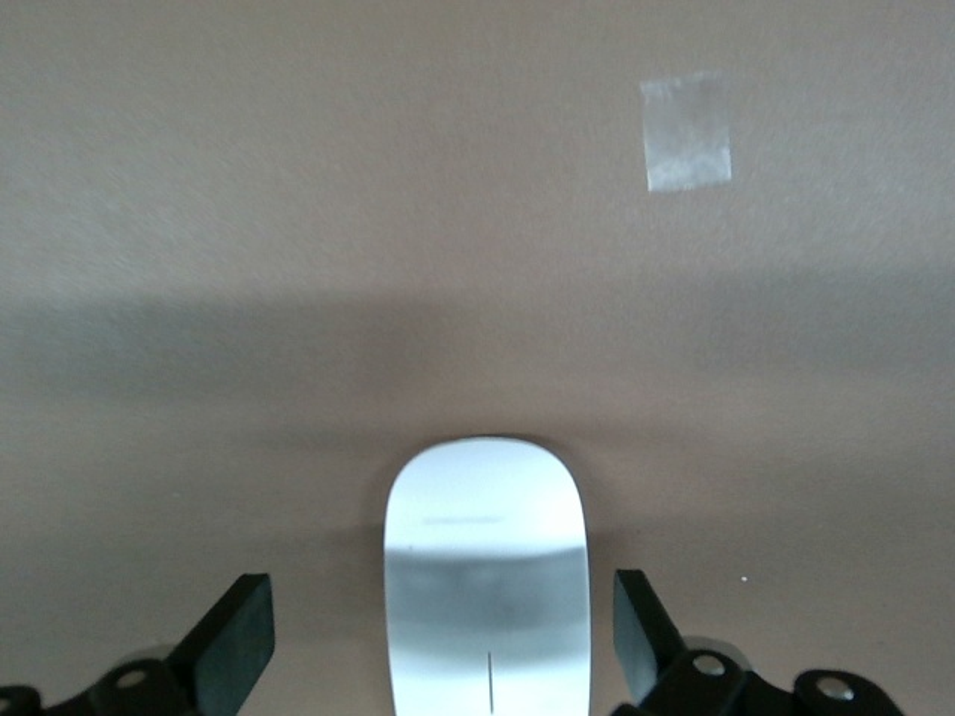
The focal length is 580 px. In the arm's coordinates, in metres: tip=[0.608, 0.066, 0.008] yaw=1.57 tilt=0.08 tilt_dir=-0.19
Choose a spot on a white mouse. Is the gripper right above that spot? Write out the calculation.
White mouse: pixel (485, 537)
Where the gripper would land: (447, 574)
Offset right in the picture ≈ 0.012 m
Offset up in the picture ≈ 0.011 m
Picture right, in the arm's axes = (cos(yaw), sin(yaw)) = (cos(1.57), sin(1.57)) = (0.001, 1.000)
Picture up, in the arm's axes = (-sin(yaw), cos(yaw)) = (-1.000, 0.001)
Move = offset right × picture right + offset up × picture up = 0.012 × (0.001, 1.000) + 0.011 × (-1.000, 0.001) = (-0.011, 0.012) m
Goal = tip + move = (0.608, 0.066) + (-0.011, 0.012) = (0.597, 0.078) m
Length of the move = √((-0.011)² + 0.012²) = 0.016 m
Lined up (within 0.02 m)? 0.016 < 0.02, so yes
